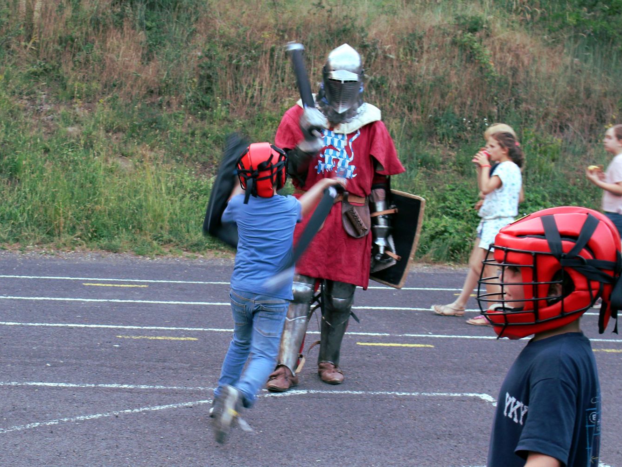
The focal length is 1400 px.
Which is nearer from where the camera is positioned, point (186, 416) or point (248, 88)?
point (186, 416)

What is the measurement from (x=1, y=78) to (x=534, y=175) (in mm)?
10505

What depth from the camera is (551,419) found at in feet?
11.0

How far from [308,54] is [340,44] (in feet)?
2.99

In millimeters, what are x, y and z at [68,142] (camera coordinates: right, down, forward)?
(-4338, -1626, 25098)

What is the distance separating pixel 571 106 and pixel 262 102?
6907 mm

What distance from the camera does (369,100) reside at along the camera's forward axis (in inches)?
1189

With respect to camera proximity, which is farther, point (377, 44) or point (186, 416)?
point (377, 44)

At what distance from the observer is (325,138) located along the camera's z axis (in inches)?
370

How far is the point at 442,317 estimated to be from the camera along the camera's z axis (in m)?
14.3

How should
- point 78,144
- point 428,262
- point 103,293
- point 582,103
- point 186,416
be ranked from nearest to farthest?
point 186,416
point 103,293
point 428,262
point 78,144
point 582,103

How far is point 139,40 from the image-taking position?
1207 inches

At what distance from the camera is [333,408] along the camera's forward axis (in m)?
9.02

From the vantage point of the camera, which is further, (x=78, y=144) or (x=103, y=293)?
(x=78, y=144)

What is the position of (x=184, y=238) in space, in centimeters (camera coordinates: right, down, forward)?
(-188, 7, 2089)

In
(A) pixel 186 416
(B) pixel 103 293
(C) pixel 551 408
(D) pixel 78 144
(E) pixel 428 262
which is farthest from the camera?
(D) pixel 78 144

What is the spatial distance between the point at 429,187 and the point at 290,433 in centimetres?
1753

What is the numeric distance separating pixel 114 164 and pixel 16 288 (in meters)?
9.59

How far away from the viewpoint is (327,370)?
9.94m

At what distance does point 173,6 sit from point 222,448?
83.4ft

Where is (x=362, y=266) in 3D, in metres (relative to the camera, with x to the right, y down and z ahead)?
(0.36, 0.23, 9.86)

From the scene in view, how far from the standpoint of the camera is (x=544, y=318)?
3.61 m

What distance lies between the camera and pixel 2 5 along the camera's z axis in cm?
3023
